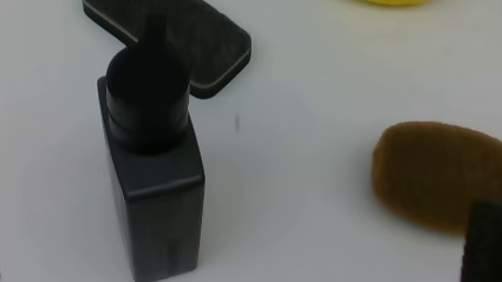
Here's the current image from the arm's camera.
From the camera's view, which side of the brown kiwi, right or left, is nearer to the gripper? left
In a left-to-right scan of the image, is the brown kiwi met before or after the midpoint? after
